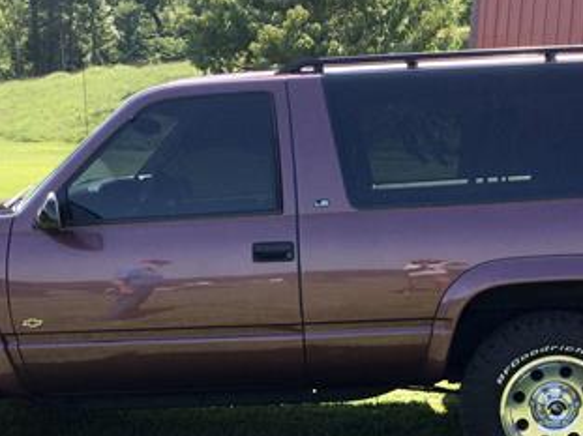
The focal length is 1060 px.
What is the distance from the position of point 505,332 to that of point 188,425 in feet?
6.30

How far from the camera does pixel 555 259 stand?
4.49 metres

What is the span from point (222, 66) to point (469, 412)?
25.1 m

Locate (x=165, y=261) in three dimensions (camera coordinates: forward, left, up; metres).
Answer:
(4.60, 0.54, -0.19)

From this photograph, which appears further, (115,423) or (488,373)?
(115,423)

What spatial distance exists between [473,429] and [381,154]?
128 centimetres

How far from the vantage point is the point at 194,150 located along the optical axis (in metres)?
4.81

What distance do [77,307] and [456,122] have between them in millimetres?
1844

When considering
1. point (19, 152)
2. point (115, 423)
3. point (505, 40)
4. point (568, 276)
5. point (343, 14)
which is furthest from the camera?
point (19, 152)

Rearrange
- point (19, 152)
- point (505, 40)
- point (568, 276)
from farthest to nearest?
1. point (19, 152)
2. point (505, 40)
3. point (568, 276)

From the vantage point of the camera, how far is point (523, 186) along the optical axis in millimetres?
4597

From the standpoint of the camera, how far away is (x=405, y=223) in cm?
455

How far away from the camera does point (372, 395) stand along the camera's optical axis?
4.82 metres

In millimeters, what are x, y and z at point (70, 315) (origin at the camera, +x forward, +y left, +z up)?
(4659, 964, -427)

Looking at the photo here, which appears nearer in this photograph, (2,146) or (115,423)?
(115,423)

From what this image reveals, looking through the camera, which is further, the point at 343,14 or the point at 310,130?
the point at 343,14

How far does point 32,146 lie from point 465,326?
119 feet

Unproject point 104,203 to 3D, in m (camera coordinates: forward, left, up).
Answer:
(4.73, 0.82, 0.06)

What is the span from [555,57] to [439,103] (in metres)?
0.58

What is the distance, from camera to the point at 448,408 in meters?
5.88

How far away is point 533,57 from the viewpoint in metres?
4.87

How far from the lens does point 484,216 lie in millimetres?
4543

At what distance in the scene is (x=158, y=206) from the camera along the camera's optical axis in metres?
4.71
